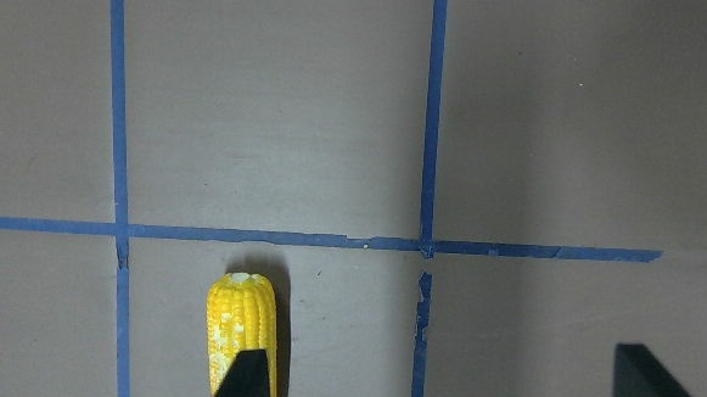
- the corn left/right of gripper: left
